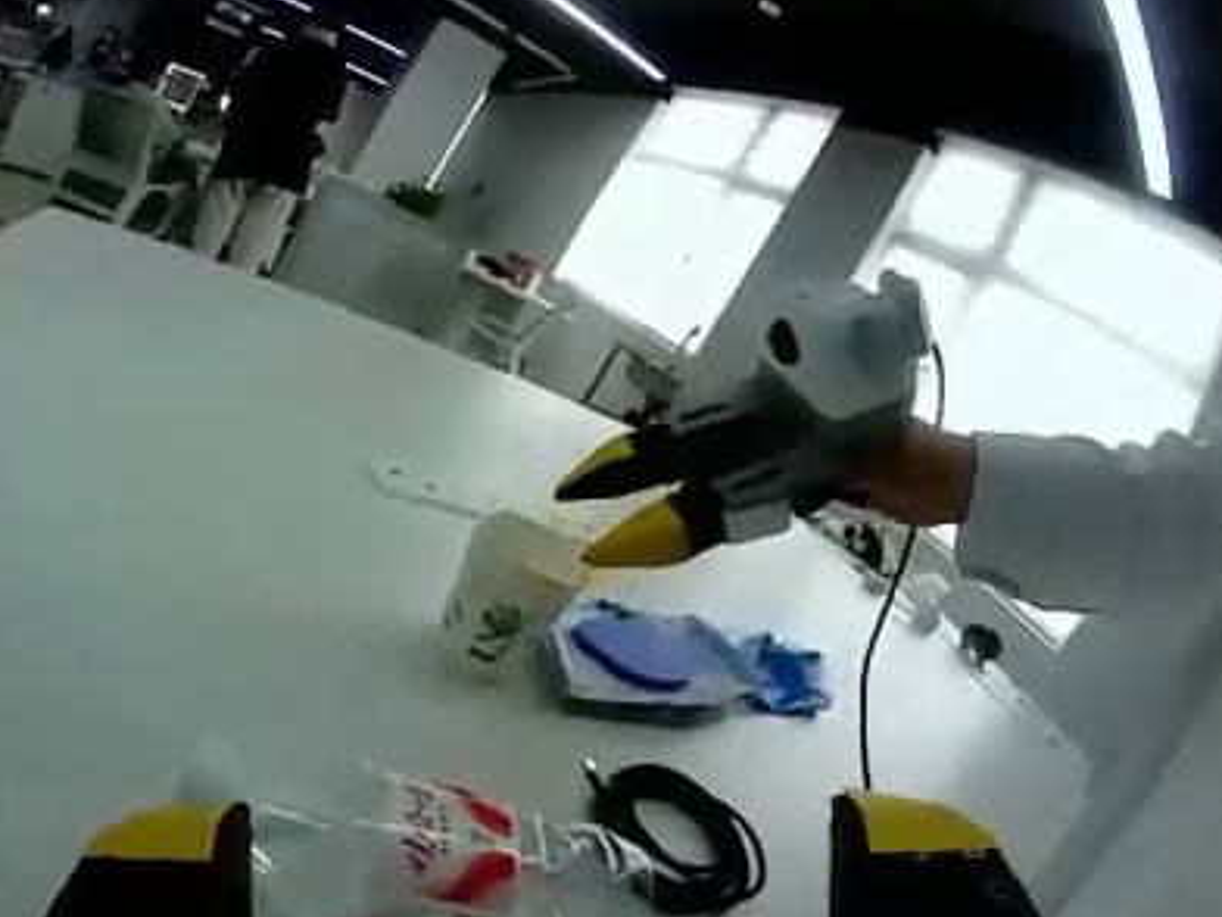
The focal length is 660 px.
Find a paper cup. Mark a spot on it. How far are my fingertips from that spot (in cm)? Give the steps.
Where the fingertips would meet: at (528, 771), depth ~ 12.4 cm
Paper cup: at (525, 572), depth ~ 33.9 cm
Forward = object depth - fingertip depth = 33.9 - 12.4 = 21.5 cm
Right of the fingertips ~ -0.6 cm
Down from the fingertips ~ -2.2 cm
Total distance = sqrt(forward**2 + right**2 + down**2) = sqrt(21.5**2 + (-0.6)**2 + (-2.2)**2) = 21.6 cm
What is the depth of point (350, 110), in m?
4.824
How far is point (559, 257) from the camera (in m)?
4.730
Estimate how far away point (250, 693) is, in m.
0.268
